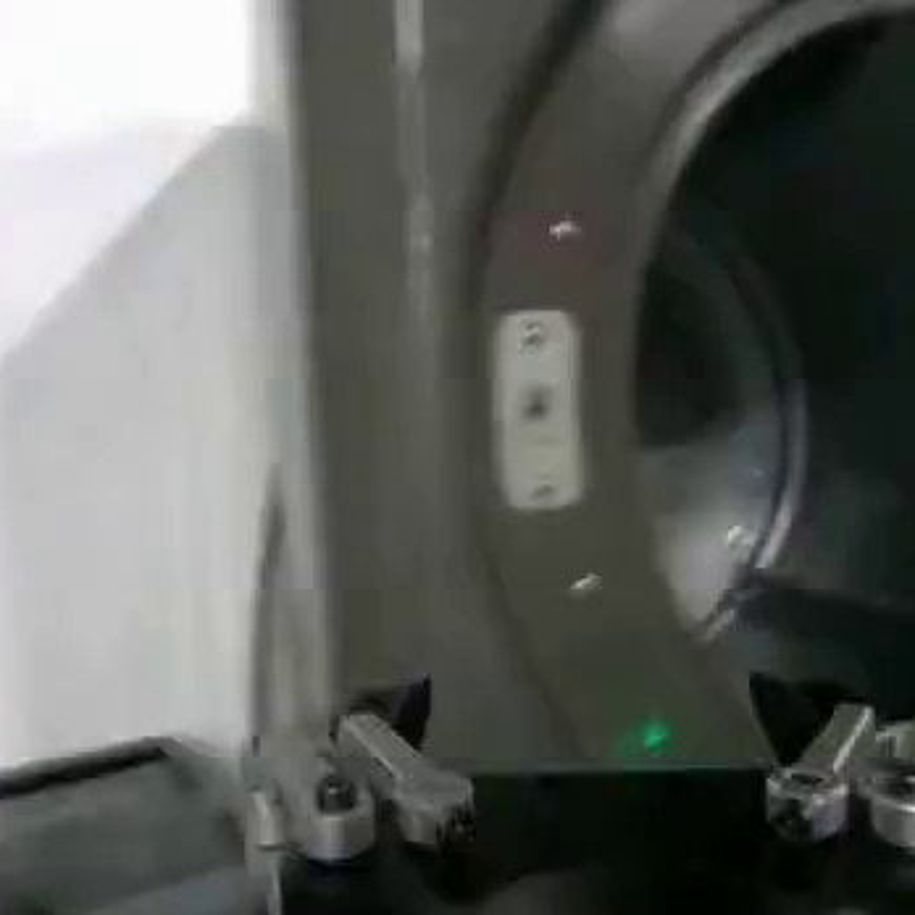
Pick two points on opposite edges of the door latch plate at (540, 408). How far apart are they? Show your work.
True span ≈ 8.3 cm
Edge pixels: (533, 311), (541, 508)
Span in pixels = sqrt((541 - 533)^2 + (508 - 311)^2) = 197 px
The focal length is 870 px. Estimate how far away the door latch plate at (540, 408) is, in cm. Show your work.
Depth = focal length * true span / span in pixels = 870 * 8.3 / 197 = 36.7 cm
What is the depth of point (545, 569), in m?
0.373
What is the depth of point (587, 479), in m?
0.376
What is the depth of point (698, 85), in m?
0.375
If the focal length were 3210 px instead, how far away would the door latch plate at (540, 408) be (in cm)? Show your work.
Depth = focal length * true span / span in pixels = 3210 * 8.3 / 197 = 135.2 cm
